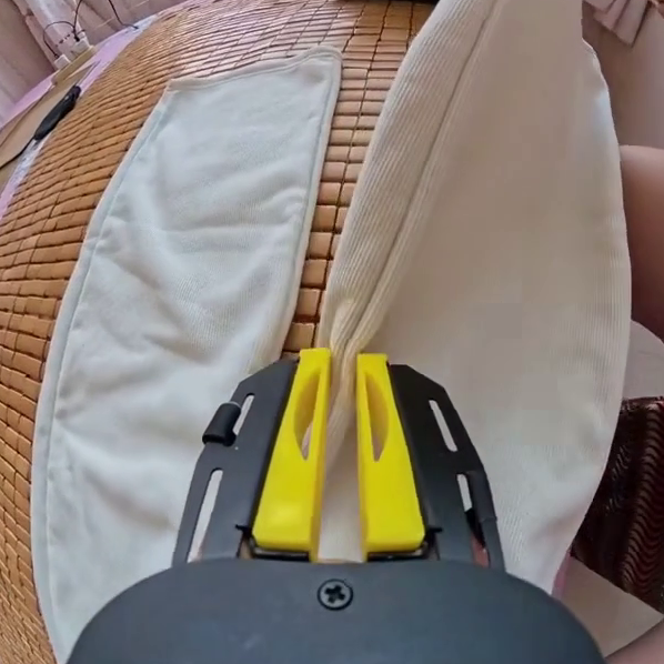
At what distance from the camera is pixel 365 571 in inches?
1.83

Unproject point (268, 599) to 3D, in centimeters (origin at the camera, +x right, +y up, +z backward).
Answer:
(-1.2, -4.6, -4.2)

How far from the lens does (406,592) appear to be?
4.2 cm

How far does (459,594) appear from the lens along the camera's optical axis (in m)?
0.041

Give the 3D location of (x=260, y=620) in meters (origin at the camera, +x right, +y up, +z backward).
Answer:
(-0.013, -0.048, -0.039)

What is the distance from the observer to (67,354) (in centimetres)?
26.9

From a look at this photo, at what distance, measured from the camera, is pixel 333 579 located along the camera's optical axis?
0.150 feet

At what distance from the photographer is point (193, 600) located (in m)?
0.041

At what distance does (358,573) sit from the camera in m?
0.046

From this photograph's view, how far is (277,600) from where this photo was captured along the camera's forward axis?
0.042 meters

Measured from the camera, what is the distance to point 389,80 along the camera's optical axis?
0.948ft

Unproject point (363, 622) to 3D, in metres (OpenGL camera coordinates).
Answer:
(0.005, -0.048, -0.038)

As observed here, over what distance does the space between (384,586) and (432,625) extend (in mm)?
11
